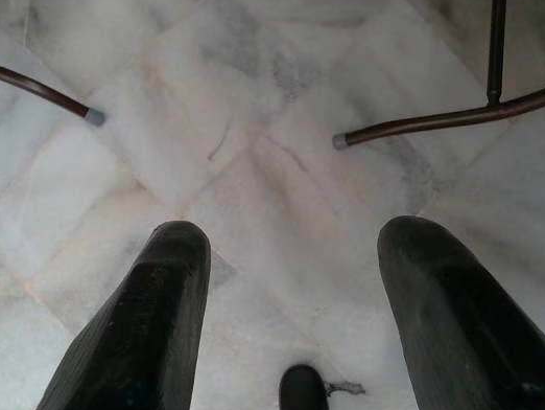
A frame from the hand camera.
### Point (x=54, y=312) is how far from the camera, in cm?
That's 67.3 cm.

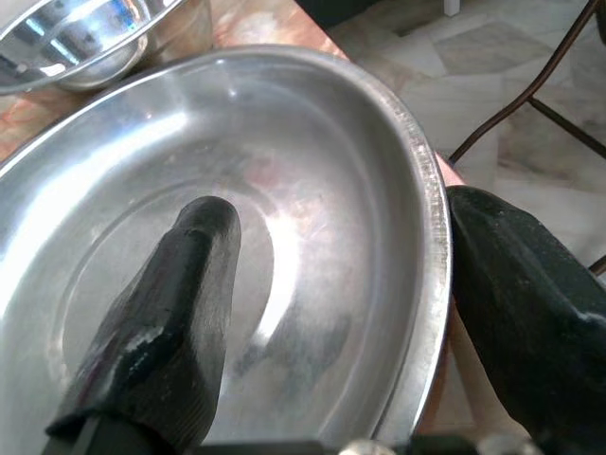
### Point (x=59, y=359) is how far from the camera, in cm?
That's 14.0 cm.

